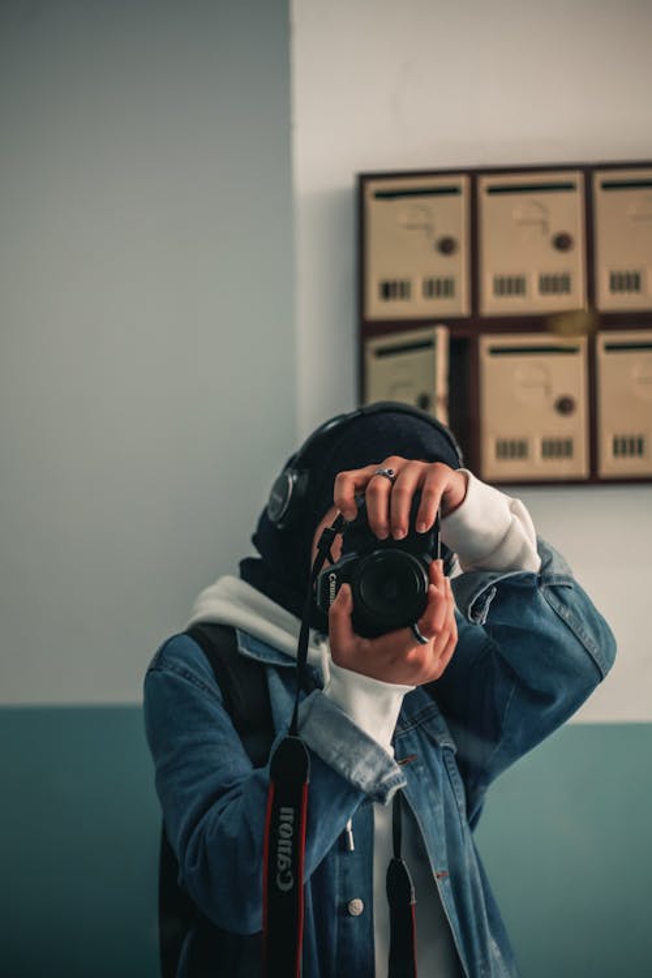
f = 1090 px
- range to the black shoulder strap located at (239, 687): 1.3 m
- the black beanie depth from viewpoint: 1.4 m
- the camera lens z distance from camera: 1.2 m
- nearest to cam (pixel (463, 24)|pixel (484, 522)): pixel (484, 522)
